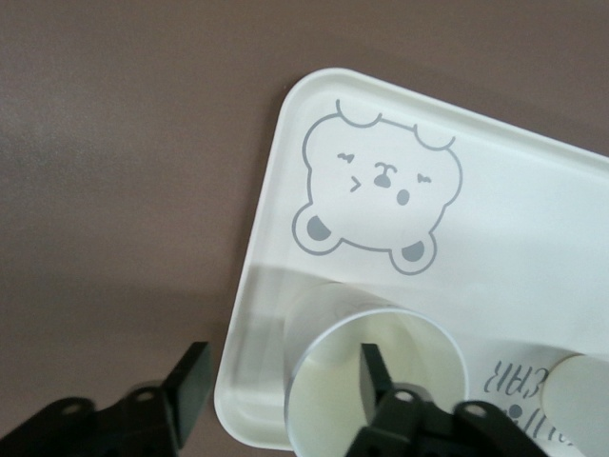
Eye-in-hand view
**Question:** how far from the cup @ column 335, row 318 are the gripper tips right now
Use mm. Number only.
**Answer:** 37

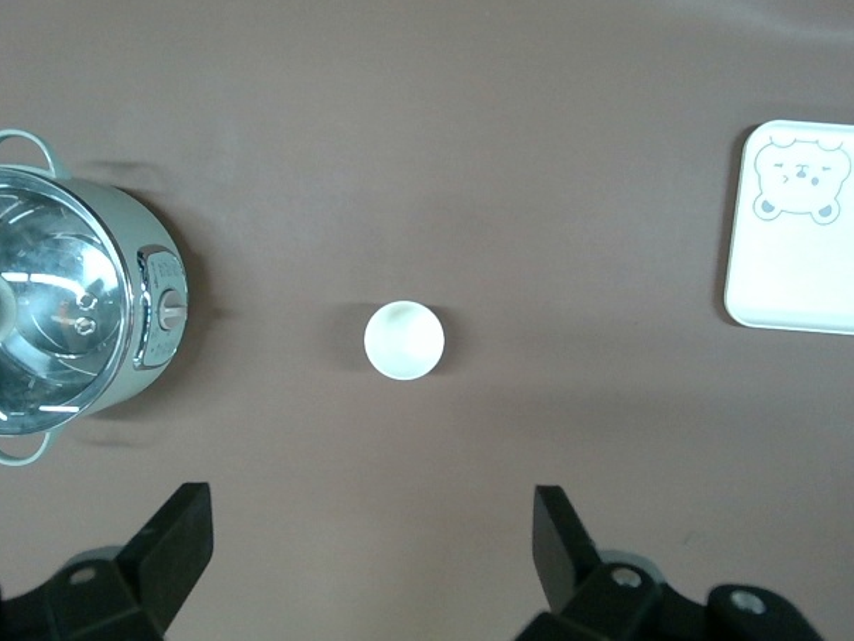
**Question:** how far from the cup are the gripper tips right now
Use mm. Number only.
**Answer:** 388

